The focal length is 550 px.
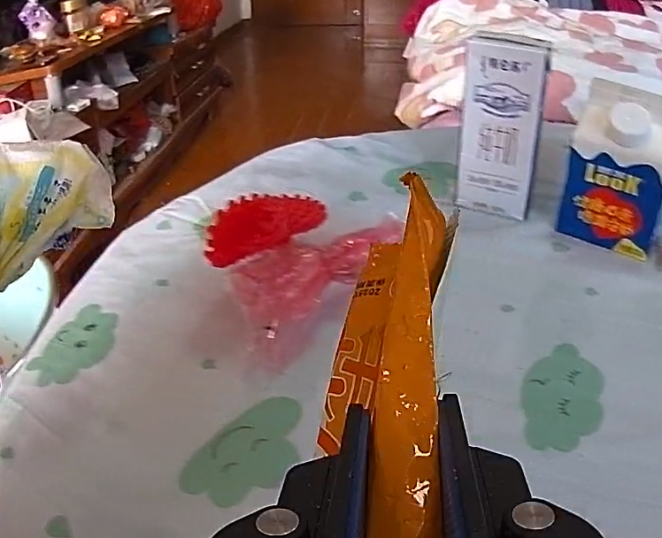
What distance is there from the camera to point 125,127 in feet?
5.300

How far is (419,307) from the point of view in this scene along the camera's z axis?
0.124 meters

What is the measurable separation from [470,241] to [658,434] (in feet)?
0.608

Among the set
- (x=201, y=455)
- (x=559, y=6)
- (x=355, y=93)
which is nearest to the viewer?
(x=201, y=455)

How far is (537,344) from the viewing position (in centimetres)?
28.1

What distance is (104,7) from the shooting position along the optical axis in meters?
1.507

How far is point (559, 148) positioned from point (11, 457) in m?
0.500

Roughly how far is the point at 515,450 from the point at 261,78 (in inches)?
109.49

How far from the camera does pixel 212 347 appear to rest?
293 mm

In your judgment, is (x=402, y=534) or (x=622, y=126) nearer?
(x=402, y=534)

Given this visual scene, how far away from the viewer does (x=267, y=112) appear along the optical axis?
231.2 cm

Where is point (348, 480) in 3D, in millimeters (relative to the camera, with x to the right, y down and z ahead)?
(2, 34, 85)

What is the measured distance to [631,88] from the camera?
31.6 cm

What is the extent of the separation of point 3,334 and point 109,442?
30.6 cm

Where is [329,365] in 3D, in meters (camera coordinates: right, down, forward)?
(-0.001, 0.050, 0.281)

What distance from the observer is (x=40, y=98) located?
4.123 feet

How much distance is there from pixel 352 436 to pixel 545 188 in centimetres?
37.8

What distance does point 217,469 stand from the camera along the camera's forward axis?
0.753 feet

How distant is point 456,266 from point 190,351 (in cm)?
17.2

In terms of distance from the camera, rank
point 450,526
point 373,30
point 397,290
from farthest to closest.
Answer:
point 373,30
point 397,290
point 450,526

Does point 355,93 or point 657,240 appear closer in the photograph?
point 657,240

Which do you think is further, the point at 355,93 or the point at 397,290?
the point at 355,93

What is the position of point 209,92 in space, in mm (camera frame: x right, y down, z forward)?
(-530, -748, 2217)
